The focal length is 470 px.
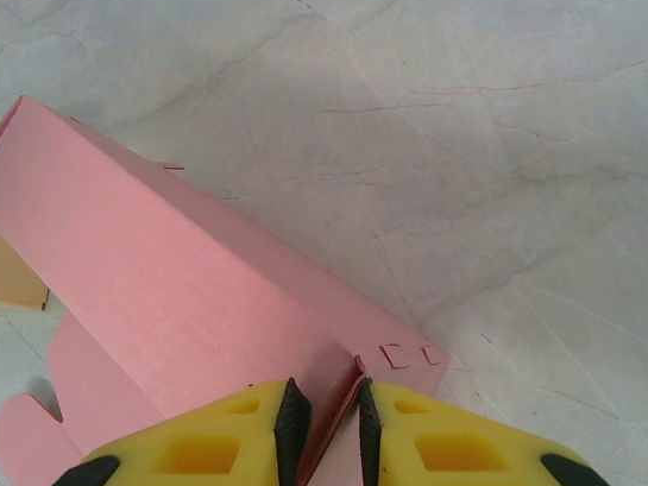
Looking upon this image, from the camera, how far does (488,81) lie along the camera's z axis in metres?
0.196

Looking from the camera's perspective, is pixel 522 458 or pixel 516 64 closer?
pixel 522 458

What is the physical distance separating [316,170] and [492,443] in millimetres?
169

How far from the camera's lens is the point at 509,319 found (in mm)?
174

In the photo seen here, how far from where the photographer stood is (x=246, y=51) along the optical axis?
0.254 metres

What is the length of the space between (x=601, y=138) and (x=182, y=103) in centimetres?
21.1

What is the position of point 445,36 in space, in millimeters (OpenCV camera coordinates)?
(55, -94, 209)

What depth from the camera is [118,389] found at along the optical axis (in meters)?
0.236

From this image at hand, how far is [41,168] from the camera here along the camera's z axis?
144 millimetres

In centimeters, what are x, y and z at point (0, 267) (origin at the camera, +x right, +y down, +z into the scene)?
(-16.9, 1.3, 24.2)

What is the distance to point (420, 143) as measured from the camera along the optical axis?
203mm

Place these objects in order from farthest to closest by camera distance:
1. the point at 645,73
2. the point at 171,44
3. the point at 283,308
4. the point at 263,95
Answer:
1. the point at 171,44
2. the point at 263,95
3. the point at 645,73
4. the point at 283,308

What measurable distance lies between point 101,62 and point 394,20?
199mm

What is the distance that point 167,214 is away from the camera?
4.75 inches

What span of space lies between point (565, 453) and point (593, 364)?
115mm

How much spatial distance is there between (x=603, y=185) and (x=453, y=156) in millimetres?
57

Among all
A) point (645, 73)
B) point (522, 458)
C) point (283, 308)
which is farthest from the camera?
point (645, 73)

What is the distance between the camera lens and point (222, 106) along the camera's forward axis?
252 millimetres

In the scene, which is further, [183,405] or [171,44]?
[171,44]

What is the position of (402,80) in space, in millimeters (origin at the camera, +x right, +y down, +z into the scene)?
(36, -75, 212)

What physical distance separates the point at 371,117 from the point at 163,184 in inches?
4.37

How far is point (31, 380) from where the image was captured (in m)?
0.266

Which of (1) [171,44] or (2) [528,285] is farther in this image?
(1) [171,44]
